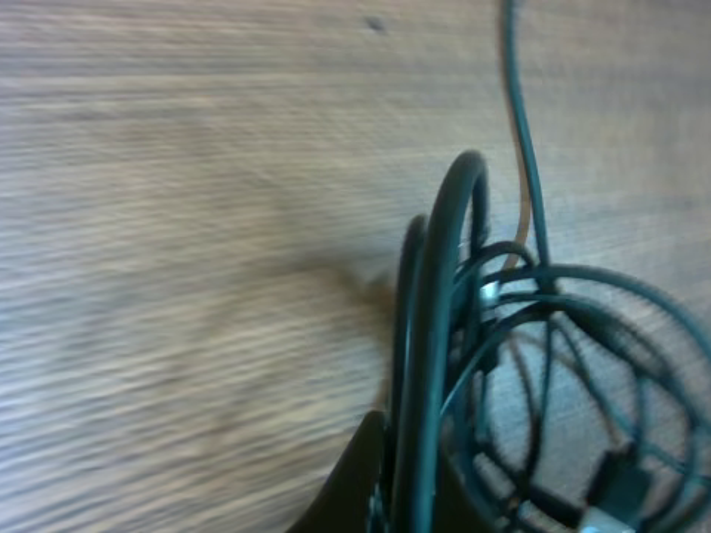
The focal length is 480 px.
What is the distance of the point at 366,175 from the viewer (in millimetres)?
154

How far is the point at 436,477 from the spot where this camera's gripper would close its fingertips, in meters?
0.03

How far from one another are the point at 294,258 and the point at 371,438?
7.3 centimetres

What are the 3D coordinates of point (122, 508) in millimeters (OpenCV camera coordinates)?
(-56, 59, 121)

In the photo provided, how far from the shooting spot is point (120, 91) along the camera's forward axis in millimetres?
131

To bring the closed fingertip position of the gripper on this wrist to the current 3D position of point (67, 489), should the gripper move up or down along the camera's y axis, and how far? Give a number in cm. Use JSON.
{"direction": "down", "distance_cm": 1.8}

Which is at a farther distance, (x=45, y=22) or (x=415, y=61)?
(x=415, y=61)

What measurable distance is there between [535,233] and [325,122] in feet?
0.29

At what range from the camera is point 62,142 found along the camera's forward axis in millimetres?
125

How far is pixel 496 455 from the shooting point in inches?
6.22

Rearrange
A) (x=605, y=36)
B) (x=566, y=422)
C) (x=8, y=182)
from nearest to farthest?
(x=8, y=182) < (x=566, y=422) < (x=605, y=36)

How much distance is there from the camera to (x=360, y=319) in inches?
5.84

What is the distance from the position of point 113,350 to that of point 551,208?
15.4 centimetres

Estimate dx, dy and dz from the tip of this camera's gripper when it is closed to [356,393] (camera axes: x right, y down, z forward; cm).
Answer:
(-0.8, 0.4, 5.1)

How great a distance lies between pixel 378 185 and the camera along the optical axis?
15.5cm

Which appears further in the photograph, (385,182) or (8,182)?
(385,182)

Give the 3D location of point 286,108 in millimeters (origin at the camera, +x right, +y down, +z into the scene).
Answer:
(-20, -47, 147)

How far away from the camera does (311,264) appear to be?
0.14 m

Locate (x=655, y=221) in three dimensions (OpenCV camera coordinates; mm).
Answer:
(135, -20, 204)

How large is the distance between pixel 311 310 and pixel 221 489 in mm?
53

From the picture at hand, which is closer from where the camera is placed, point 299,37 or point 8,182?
point 8,182

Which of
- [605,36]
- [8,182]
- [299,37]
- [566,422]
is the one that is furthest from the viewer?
[605,36]

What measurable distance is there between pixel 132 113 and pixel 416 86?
0.291ft

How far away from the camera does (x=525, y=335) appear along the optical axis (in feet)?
0.55

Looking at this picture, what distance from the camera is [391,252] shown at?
0.15 metres

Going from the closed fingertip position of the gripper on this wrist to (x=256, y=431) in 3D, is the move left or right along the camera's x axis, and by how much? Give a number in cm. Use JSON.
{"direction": "left", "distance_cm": 3.5}

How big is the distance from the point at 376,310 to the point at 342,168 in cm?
4.6
